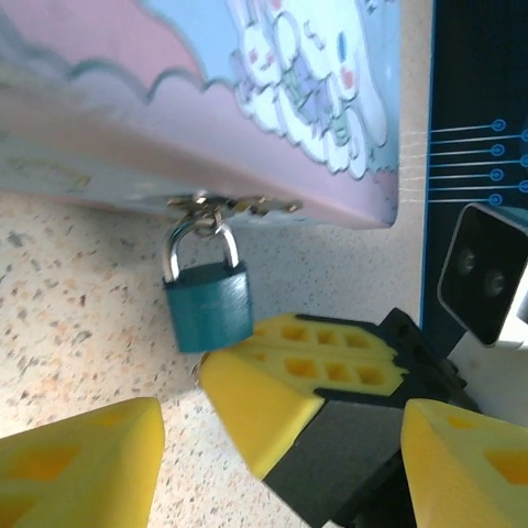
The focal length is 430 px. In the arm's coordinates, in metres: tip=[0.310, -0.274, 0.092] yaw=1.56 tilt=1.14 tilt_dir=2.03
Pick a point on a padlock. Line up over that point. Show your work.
Padlock: at (208, 308)
Spot straight below the gripper: (49, 369)
Error right in the picture ≈ 0.018 m
Error up in the picture ≈ 0.020 m
Picture right, in the arm's axes = (cos(yaw), sin(yaw)) = (cos(1.56), sin(1.56)) = (0.011, 1.000)
Picture up, in the arm's axes = (-sin(yaw), cos(yaw)) = (-1.000, 0.011)
Move = error right × picture right + error up × picture up = 0.018 × (0.011, 1.000) + 0.020 × (-1.000, 0.011) = (-0.020, 0.018) m
Goal = tip + move = (0.310, -0.274) + (-0.020, 0.018) = (0.290, -0.256) m
Distance to move = √((-0.020)² + 0.018²) = 0.027 m
Lined up before the move (within 0.02 m)? 0.027 ≥ 0.02, so no
